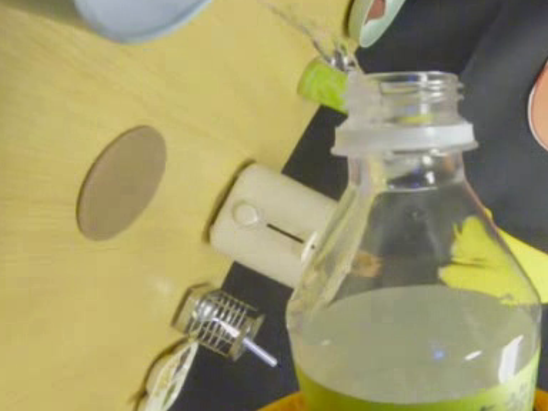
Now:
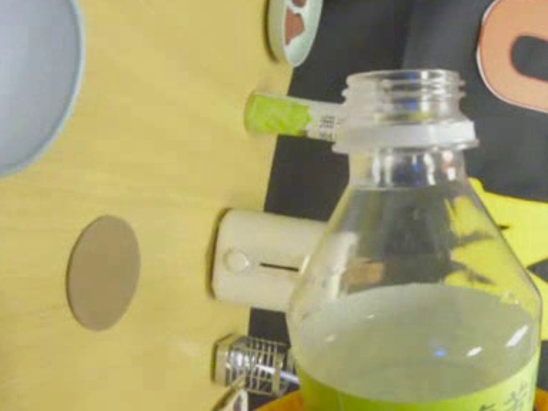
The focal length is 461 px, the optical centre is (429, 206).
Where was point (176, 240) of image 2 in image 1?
[197, 174]
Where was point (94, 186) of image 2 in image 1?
[149, 93]
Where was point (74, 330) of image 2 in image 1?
[70, 232]
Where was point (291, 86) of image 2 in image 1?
[351, 64]
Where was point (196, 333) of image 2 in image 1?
[176, 272]
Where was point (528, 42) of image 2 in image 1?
out of view
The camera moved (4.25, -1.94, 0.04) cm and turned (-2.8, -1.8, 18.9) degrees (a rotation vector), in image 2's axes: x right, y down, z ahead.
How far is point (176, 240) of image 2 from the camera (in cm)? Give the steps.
Same point in image 1: (197, 174)
Lens distortion: too large to triangulate
Estimated depth: about 49.1 cm
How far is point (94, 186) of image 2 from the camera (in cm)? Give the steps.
Same point in image 1: (149, 93)
Lens distortion: too large to triangulate
Estimated depth: about 32.5 cm
